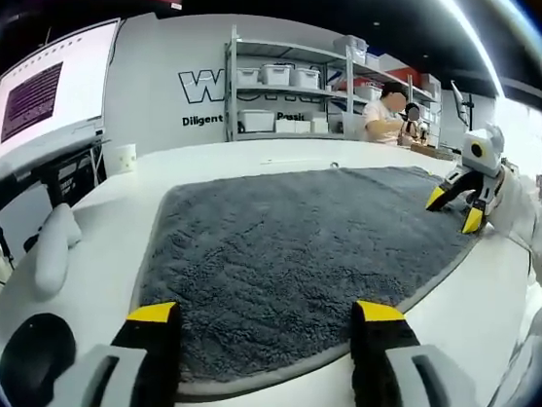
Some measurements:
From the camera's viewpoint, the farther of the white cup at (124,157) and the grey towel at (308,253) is the white cup.
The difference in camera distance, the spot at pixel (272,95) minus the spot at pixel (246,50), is 64.0 centimetres.
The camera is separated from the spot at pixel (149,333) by 6.8 centimetres.
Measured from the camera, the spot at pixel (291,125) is 241.4 centimetres away.
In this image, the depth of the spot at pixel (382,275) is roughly 14.1 centimetres.
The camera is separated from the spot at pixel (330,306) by 11.7 centimetres.
